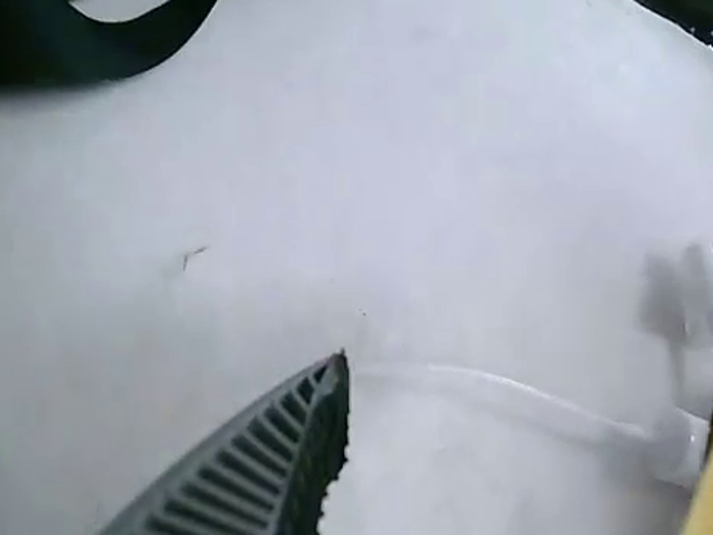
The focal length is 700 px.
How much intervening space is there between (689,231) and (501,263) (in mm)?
82

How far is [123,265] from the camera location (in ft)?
0.613

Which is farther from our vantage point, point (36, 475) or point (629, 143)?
point (629, 143)

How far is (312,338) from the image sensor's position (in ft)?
0.626

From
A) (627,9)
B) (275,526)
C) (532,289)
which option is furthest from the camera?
(627,9)

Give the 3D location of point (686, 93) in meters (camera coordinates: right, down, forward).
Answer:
(0.141, -0.074, 0.289)

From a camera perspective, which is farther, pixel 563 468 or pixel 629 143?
pixel 629 143

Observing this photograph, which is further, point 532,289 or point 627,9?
point 627,9

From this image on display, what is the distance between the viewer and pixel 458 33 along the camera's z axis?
0.884 feet

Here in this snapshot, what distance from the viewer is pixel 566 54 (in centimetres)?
28.1

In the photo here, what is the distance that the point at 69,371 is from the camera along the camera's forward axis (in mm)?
171

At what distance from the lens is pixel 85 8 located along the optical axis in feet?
0.735

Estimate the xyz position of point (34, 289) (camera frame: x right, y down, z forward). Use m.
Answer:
(-0.079, 0.005, 0.178)

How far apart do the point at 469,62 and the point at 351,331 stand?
126mm

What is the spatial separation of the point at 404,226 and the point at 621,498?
0.098 metres

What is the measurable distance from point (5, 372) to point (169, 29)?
120 mm

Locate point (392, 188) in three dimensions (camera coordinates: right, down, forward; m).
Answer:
(0.012, -0.025, 0.223)

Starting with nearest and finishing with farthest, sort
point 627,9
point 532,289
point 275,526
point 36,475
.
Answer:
point 275,526, point 36,475, point 532,289, point 627,9

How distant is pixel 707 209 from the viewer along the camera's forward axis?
0.258m

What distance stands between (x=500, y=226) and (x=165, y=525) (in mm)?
164

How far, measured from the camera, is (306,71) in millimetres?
238

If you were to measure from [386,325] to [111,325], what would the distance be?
7.2cm

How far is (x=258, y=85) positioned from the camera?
0.229 meters
